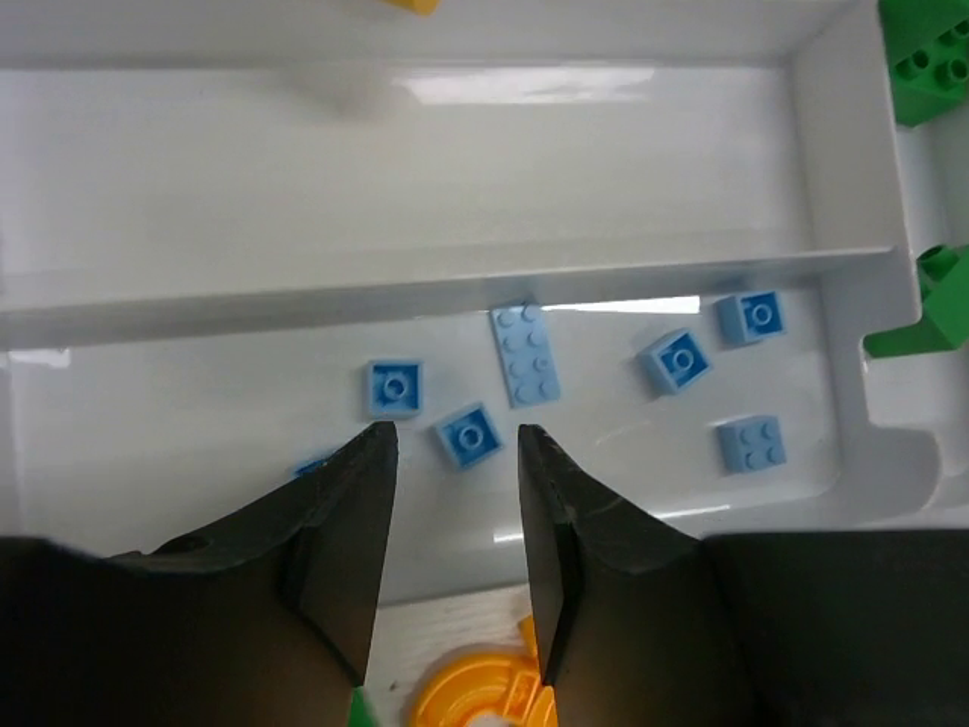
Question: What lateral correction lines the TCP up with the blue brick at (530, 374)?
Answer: 1.9cm right.

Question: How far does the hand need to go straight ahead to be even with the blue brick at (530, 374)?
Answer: ~3.5cm.

